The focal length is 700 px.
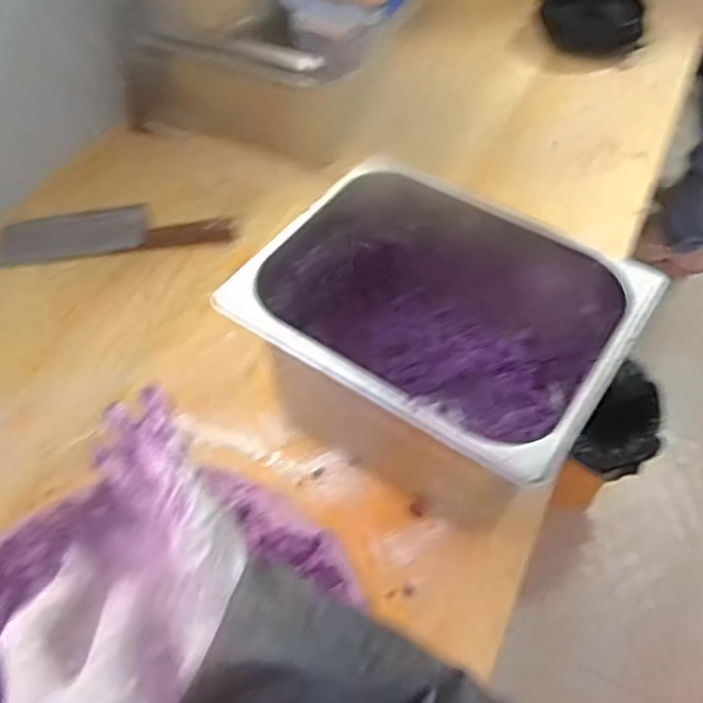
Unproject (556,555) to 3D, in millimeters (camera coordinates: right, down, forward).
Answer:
(399, 397, 1387)

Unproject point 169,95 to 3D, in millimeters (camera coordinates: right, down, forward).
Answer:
(-274, -385, 1039)

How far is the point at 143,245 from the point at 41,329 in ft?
0.549

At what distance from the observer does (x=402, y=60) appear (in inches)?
45.76

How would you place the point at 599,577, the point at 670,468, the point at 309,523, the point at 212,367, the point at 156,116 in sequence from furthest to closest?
1. the point at 670,468
2. the point at 599,577
3. the point at 156,116
4. the point at 212,367
5. the point at 309,523

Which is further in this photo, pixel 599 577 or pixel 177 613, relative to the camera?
pixel 599 577

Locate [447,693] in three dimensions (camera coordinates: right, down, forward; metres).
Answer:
(0.047, 0.167, 0.347)

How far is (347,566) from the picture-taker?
646 millimetres

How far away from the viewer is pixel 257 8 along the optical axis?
0.921m

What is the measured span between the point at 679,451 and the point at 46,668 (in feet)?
4.870

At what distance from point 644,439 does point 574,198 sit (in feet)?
1.798

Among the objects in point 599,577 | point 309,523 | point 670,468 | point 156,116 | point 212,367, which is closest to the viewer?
point 309,523

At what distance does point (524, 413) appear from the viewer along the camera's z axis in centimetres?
75.0

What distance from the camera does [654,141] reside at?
1044mm

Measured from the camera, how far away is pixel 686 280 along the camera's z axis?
71.20 inches

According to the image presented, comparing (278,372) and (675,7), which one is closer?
(278,372)

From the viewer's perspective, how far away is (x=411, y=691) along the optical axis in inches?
13.16

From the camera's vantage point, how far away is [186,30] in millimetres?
967

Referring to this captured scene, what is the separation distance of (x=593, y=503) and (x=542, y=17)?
935 millimetres

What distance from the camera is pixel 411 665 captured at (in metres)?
0.341

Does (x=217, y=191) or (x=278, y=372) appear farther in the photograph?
(x=217, y=191)

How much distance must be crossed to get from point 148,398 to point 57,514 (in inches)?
11.27

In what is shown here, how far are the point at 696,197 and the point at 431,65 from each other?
0.933m
